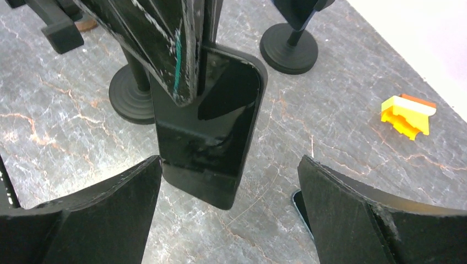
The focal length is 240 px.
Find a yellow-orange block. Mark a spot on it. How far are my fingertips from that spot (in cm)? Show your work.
Where the fingertips would meet: at (229, 159), depth ~ 15.0 cm
Yellow-orange block: at (408, 113), depth ~ 40.5 cm
Forward = object depth - fingertip depth = 40.5 - 15.0 = 25.5 cm
Right of the fingertips ~ 30.5 cm
Down from the fingertips ~ -5.1 cm
Straight-line distance = sqrt(forward**2 + right**2 + down**2) = sqrt(25.5**2 + 30.5**2 + (-5.1)**2) = 40.1 cm
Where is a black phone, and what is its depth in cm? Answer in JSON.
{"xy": [206, 126], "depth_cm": 14.9}
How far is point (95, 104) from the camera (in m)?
0.369
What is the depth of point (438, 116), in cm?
45.2
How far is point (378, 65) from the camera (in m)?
0.477
